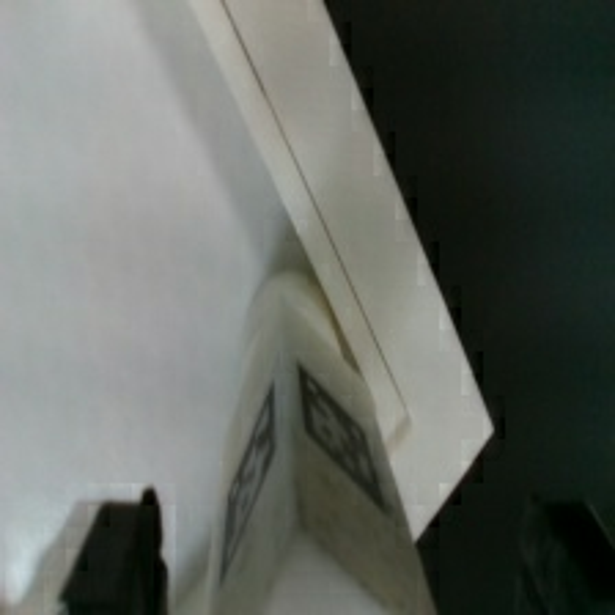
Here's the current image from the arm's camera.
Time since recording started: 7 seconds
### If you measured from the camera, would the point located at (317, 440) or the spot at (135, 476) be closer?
point located at (317, 440)

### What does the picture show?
A close view of a pale object with black-and-white tags beside a raised white edge on a white surface, with a dark area to the right.

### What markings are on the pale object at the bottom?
It has square black-and-white patterns that look like printed marker tags.

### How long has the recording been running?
The recording has been running for 7 seconds.

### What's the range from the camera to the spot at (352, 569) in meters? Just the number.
0.065

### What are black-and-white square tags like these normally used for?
They are normally used to help a camera identify or track an object's position.

